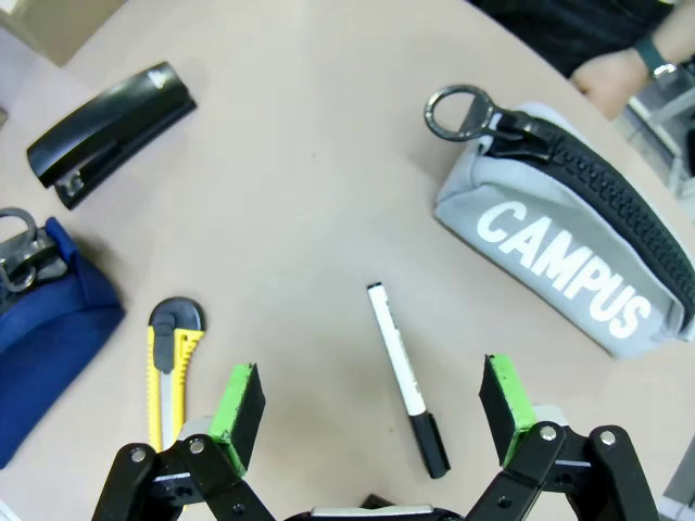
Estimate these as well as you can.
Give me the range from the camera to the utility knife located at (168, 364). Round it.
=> 0.22 m
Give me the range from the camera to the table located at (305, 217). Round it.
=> 0.25 m
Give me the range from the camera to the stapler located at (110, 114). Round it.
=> 0.20 m
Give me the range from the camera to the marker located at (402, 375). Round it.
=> 0.24 m
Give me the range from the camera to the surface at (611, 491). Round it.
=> 0.06 m
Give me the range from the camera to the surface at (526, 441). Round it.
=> 0.08 m
